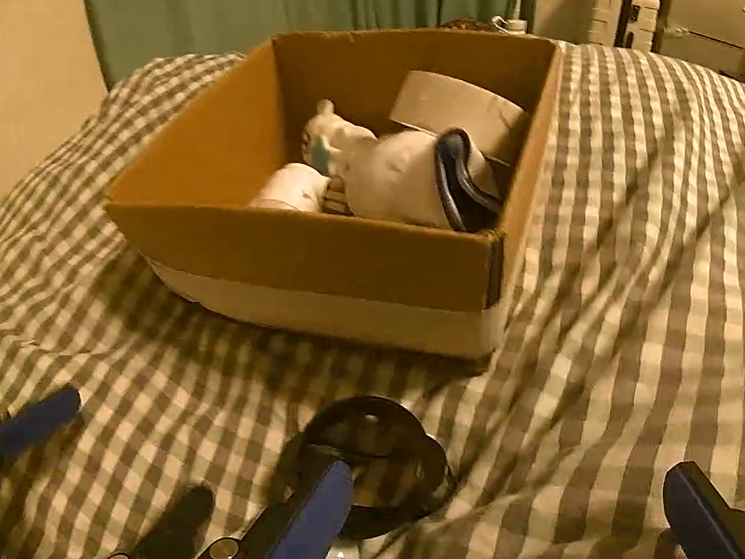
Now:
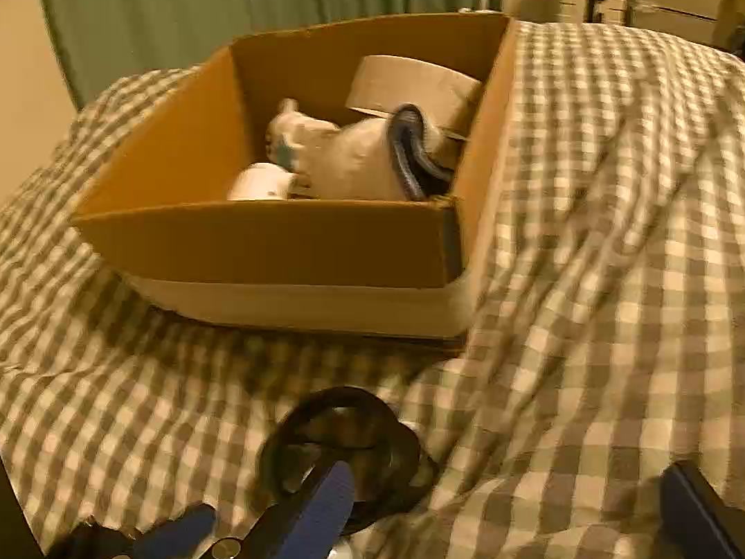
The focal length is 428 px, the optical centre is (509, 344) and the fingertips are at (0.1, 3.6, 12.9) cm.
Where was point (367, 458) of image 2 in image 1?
[385, 466]
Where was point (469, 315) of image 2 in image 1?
[496, 338]
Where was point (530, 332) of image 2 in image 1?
[555, 360]
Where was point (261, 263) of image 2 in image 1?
[298, 271]
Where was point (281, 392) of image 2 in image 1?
[303, 393]
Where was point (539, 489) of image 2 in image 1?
[556, 501]
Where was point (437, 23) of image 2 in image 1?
[484, 44]
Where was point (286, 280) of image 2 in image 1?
[321, 289]
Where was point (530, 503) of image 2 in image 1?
[547, 515]
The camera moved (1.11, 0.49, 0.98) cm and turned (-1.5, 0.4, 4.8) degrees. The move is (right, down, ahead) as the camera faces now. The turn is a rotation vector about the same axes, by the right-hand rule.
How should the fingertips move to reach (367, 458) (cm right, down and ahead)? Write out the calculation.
Same point in image 1: (385, 466)
Lens distortion: too large to triangulate
Depth by eye ≈ 19.4 cm
Right of the camera ≈ -6.9 cm
Down from the camera ≈ 5.5 cm
Offset = (right, down, depth) − fingertips = (-6.9, 5.5, 19.4) − (0.1, 3.6, 12.9) = (-7.0, 1.9, 6.5) cm
Is that point where the fingertips would close? no
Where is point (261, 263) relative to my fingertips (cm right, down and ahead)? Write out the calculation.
Same point in image 1: (298, 271)
Lens distortion: too large to triangulate
Depth by eye ≈ 15.2 cm
Right of the camera ≈ -10.2 cm
Down from the camera ≈ -3.3 cm
Offset = (right, down, depth) − fingertips = (-10.2, -3.3, 15.2) − (0.1, 3.6, 12.9) = (-10.3, -6.9, 2.3) cm
Is that point where the fingertips would close? no
